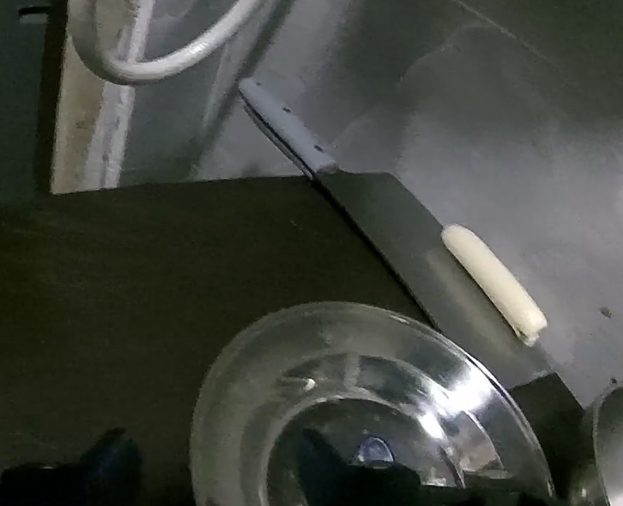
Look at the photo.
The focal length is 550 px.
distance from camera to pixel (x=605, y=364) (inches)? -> approx. 11.2 in
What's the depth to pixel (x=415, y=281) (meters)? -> approx. 0.305 m
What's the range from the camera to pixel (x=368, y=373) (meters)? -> approx. 0.224 m
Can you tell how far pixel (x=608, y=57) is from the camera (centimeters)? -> approx. 25.9 cm
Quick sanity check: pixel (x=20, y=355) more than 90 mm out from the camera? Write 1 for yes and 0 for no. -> 1
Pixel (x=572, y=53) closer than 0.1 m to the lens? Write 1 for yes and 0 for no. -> 0
